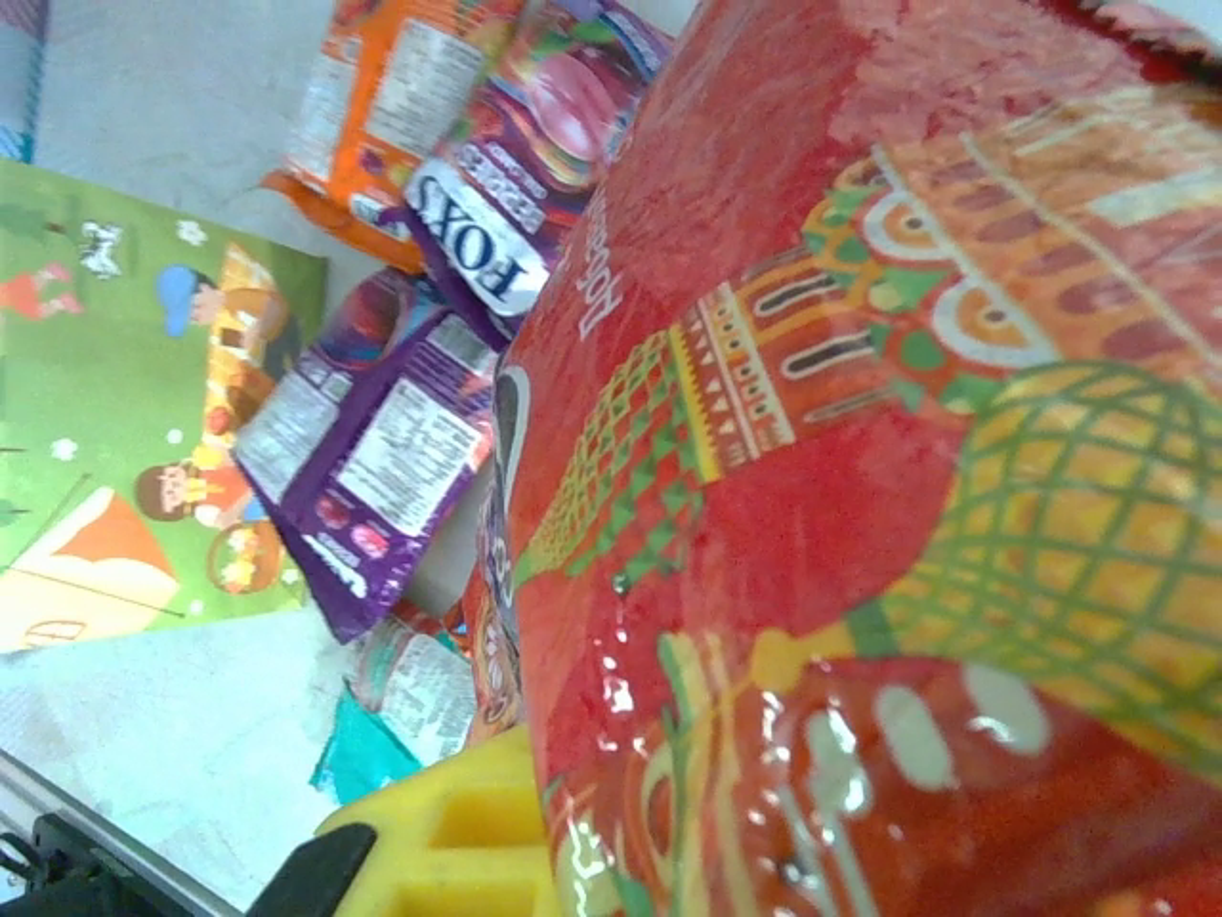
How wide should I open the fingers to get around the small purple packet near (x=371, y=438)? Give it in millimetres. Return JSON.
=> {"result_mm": 139}
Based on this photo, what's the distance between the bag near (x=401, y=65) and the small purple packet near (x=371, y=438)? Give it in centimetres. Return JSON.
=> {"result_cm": 19}
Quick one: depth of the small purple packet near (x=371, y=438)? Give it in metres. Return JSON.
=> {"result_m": 0.36}
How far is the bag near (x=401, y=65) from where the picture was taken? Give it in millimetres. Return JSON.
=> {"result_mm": 377}
